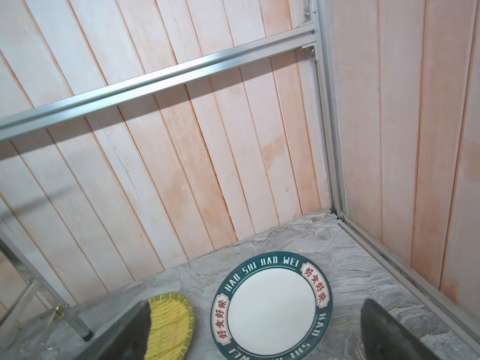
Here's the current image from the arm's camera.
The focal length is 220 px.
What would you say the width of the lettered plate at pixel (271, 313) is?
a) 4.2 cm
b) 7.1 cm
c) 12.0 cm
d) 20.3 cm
d) 20.3 cm
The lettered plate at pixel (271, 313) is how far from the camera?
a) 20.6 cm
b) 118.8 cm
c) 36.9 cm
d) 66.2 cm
c) 36.9 cm
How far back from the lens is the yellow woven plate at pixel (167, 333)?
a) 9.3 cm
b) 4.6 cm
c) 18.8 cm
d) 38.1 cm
d) 38.1 cm
